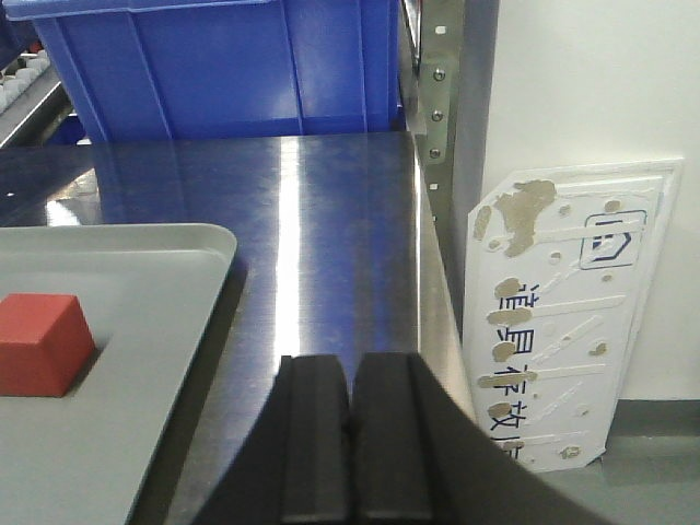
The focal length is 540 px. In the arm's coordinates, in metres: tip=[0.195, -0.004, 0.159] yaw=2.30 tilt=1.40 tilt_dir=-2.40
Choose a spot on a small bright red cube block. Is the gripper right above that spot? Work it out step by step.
Small bright red cube block: at (47, 345)
Spot straight below the gripper: (347, 379)
Gap right in the picture ≈ -0.139 m
Gap up in the picture ≈ 0.101 m
Picture right, in the arm's axes = (cos(yaw), sin(yaw)) = (cos(2.30), sin(2.30)) = (-0.666, 0.746)
Picture up, in the arm's axes = (-sin(yaw), cos(yaw)) = (-0.746, -0.666)
Move = gap right × picture right + gap up × picture up = -0.139 × (-0.666, 0.746) + 0.101 × (-0.746, -0.666) = (0.017, -0.171) m
Goal = tip + move = (0.195, -0.004) + (0.017, -0.171) = (0.212, -0.175) m
Distance to move = √(0.017² + (-0.171)²) = 0.172 m
Lined up (within 0.02 m)? 0.172 ≥ 0.02, so no
